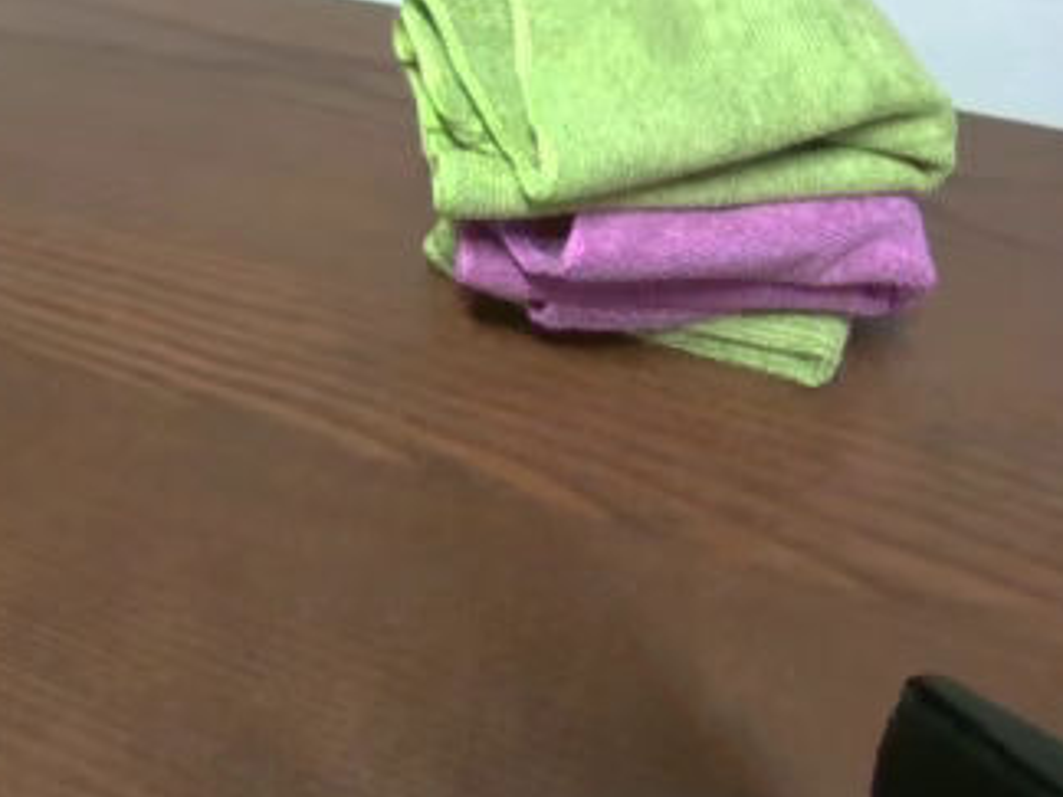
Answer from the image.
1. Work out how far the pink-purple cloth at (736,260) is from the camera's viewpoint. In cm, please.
32.6 cm.
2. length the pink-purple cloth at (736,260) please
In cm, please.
14.8 cm.
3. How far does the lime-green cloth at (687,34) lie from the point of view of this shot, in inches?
12.9 in.
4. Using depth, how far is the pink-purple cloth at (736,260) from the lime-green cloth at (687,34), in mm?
71 mm.
